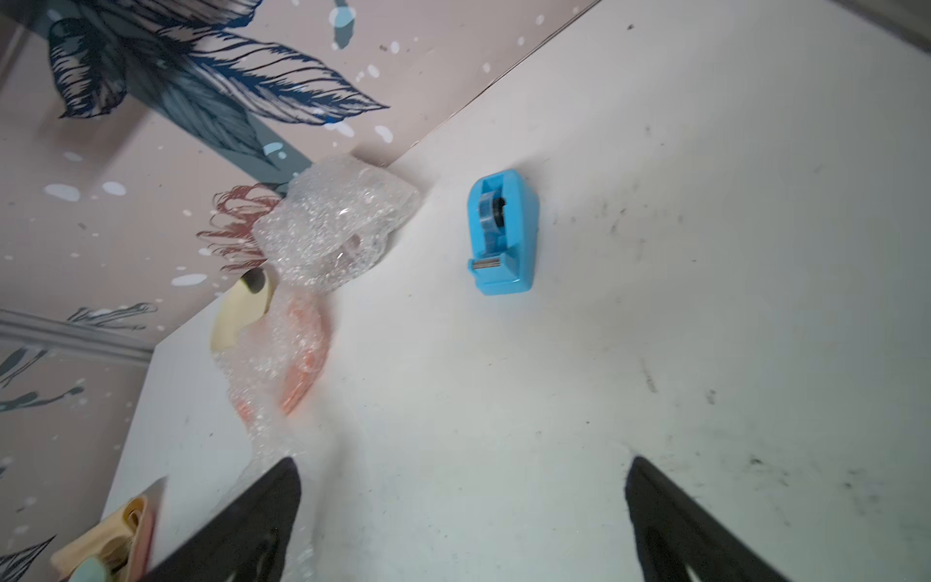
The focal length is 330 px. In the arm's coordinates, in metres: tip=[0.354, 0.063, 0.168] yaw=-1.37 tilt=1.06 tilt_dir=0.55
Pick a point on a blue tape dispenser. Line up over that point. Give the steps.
Blue tape dispenser: pixel (502, 199)
Spot straight below the gripper: (586, 478)
Gap right in the picture: about -0.028 m
Gap up in the picture: about 0.202 m
Picture right, in the arm's axes = (cos(yaw), sin(yaw)) = (cos(-1.37), sin(-1.37)) = (0.199, -0.980)
Picture up, in the arm's axes = (-sin(yaw), cos(yaw)) = (0.980, 0.199)
Move = gap right * picture right + gap up * picture up = -0.028 * (0.199, -0.980) + 0.202 * (0.980, 0.199) = (0.192, 0.068) m
New position = tip + move = (0.354, 0.063) + (0.192, 0.068) = (0.546, 0.131) m
Distance to move = sqrt(0.192^2 + 0.068^2) = 0.204 m
Lined up already (within 0.02 m)? 0.204 >= 0.02, so no
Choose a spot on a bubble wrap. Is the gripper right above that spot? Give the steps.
Bubble wrap: pixel (321, 237)
Spot straight below the gripper: (586, 478)
Gap right in the picture: about -0.247 m
Gap up in the picture: about 0.228 m
Picture right, in the arm's axes = (cos(yaw), sin(yaw)) = (cos(-1.37), sin(-1.37)) = (0.199, -0.980)
Picture up, in the arm's axes = (-sin(yaw), cos(yaw)) = (0.980, 0.199)
Move = gap right * picture right + gap up * picture up = -0.247 * (0.199, -0.980) + 0.228 * (0.980, 0.199) = (0.174, 0.287) m
New position = tip + move = (0.354, 0.063) + (0.174, 0.287) = (0.528, 0.350) m
Distance to move = sqrt(0.174^2 + 0.287^2) = 0.336 m
Lined up (within 0.02 m)? 0.336 >= 0.02, so no
